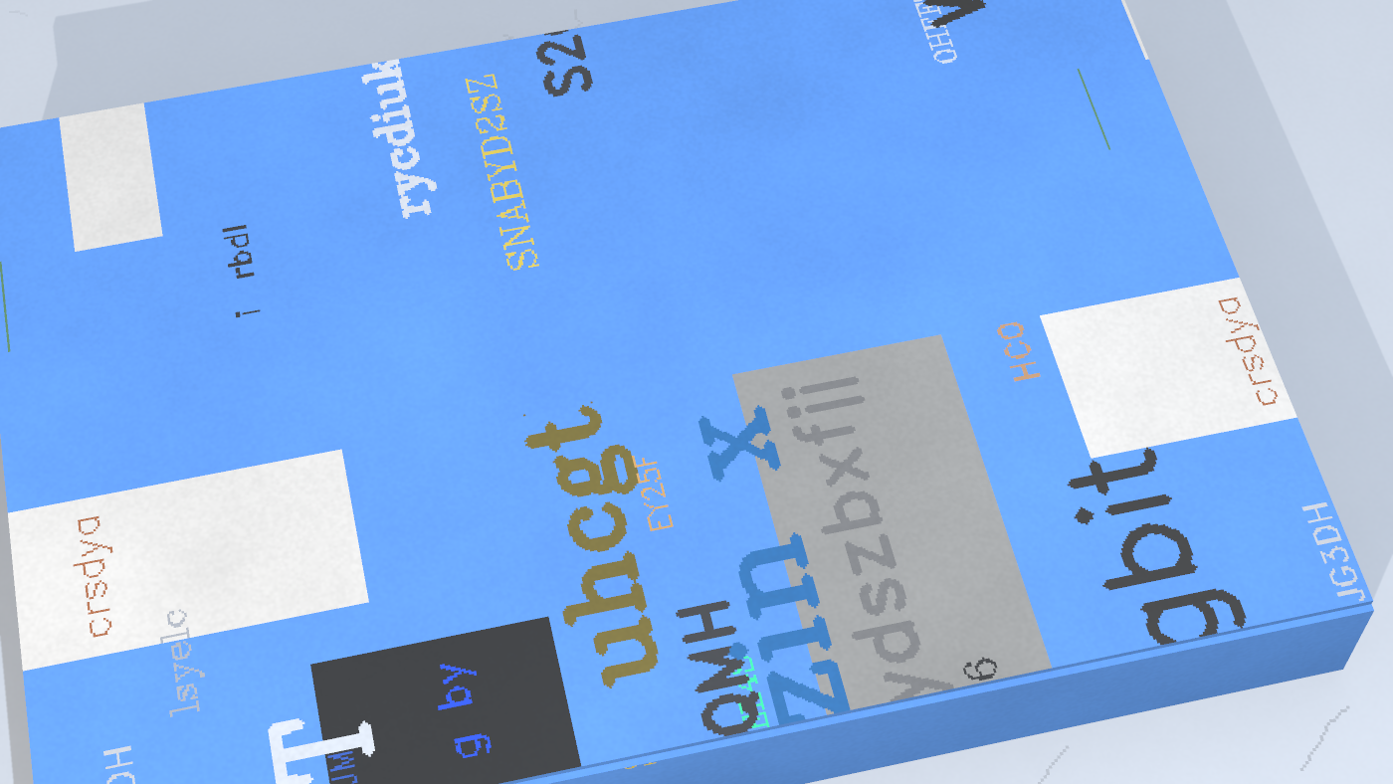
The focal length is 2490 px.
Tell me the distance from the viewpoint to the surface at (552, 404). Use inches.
The camera is 13.8 inches from the surface at (552, 404).
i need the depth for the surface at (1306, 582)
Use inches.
Estimated at 13.3 inches.
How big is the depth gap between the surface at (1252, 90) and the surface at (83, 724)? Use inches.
I'd say 3.2 inches.
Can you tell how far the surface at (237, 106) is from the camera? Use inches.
About 14.9 inches from the camera.
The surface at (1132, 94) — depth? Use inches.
Looks like 15.0 inches.
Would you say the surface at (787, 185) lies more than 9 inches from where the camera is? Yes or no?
Yes
